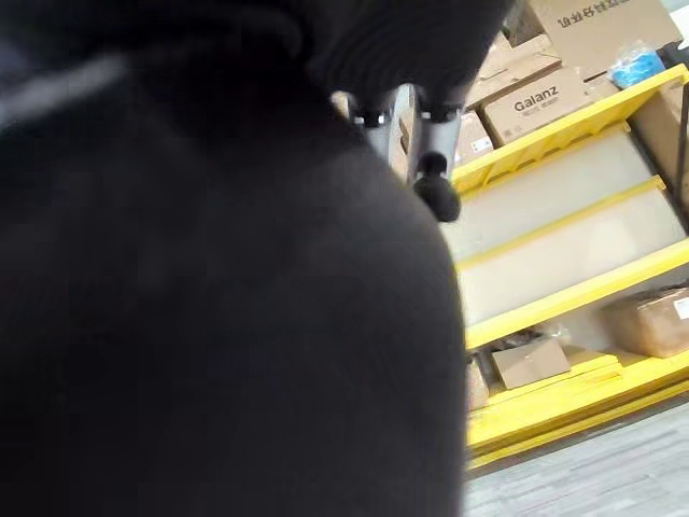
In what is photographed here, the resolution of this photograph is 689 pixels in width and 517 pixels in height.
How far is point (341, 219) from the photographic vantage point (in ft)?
0.22

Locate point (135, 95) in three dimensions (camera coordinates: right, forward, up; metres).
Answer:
(-0.044, 0.077, 0.041)

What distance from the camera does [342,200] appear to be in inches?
2.56

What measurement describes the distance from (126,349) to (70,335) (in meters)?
0.01

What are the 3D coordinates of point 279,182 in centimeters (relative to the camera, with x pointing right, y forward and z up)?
(-1.0, 6.8, 1.9)

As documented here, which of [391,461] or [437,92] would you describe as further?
[437,92]

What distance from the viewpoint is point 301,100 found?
6.6cm

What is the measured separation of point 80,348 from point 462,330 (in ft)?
0.25

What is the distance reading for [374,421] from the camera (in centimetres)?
6.1

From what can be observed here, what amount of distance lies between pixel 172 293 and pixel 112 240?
1.7cm

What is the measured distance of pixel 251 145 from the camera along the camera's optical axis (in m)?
0.07

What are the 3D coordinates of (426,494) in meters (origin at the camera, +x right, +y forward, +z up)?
(0.018, 0.061, -0.039)

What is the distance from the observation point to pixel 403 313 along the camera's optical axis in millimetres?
66

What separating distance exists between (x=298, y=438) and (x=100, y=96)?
0.286ft

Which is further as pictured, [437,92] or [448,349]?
[437,92]

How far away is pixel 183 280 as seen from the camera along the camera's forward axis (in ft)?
0.24

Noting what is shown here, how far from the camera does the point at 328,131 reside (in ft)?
0.22

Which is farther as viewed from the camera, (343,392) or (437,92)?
(437,92)

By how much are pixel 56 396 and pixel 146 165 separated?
0.05 meters

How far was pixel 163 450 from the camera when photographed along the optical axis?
0.06m
